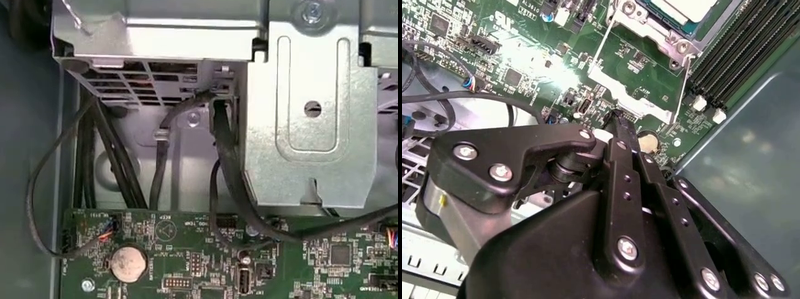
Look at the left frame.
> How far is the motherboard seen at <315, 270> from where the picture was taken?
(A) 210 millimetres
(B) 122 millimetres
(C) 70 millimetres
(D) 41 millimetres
A
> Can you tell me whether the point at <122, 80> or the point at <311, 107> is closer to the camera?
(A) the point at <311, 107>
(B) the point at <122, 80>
A
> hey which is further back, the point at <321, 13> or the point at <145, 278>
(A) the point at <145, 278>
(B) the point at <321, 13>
A
